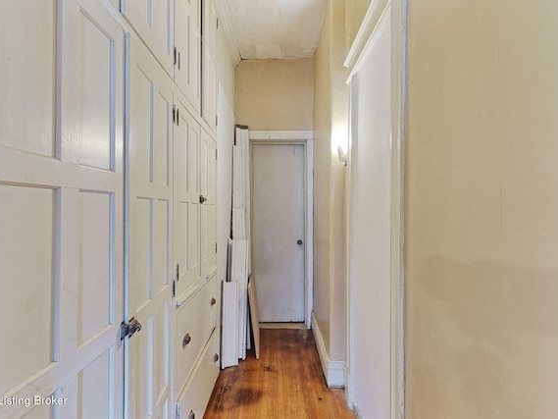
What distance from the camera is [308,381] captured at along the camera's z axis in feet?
8.28

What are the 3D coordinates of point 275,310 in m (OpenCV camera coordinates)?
(-0.05, 1.17, 3.81)

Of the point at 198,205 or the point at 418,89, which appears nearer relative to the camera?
the point at 418,89

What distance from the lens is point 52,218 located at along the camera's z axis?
68 cm

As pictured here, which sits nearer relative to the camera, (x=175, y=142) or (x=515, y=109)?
(x=515, y=109)

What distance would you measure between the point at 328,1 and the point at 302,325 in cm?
318

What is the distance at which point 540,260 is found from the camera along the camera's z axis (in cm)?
56

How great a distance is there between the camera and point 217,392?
92.7 inches

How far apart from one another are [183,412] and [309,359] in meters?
1.49

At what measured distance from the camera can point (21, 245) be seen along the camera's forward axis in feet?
1.94

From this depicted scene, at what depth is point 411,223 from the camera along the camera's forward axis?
110 cm

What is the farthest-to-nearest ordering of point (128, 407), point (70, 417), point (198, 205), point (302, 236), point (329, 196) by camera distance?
point (302, 236)
point (329, 196)
point (198, 205)
point (128, 407)
point (70, 417)

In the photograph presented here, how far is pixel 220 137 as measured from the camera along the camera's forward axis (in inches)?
107

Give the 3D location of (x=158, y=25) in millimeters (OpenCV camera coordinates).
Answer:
(-494, -753, 1328)

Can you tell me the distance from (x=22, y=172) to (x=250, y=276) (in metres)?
2.94

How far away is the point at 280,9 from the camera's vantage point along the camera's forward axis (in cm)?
269

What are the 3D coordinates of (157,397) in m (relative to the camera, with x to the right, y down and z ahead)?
(-0.49, 0.76, 1.30)

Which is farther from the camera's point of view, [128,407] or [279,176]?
[279,176]

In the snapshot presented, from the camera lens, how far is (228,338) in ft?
8.98

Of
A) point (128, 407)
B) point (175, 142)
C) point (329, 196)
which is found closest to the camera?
point (128, 407)

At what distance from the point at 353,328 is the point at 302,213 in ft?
6.19

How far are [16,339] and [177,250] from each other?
1035mm

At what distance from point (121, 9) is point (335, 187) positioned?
1.81 meters
